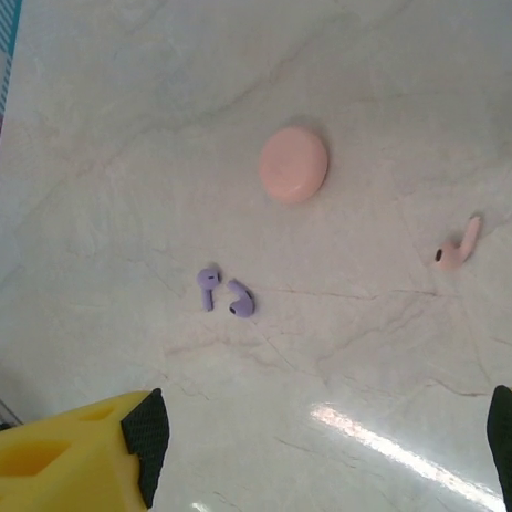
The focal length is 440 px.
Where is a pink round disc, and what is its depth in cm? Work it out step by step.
Location: (293, 165)
Edge pixels: (276, 198), (311, 129)
Size in pixels = √((311 − 276)² + (198 − 129)²) = 77 px
Actual size ≈ 4.8 cm
Depth = focal length × actual size ÷ size in pixels = 440 × 4.8 ÷ 77 = 27.4 cm
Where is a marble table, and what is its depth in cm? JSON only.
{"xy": [414, 92], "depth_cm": 24.7}
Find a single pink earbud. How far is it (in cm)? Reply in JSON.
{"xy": [457, 250], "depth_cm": 22.2}
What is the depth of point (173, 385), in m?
0.348
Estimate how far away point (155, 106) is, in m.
0.385
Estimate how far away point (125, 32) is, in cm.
42.0
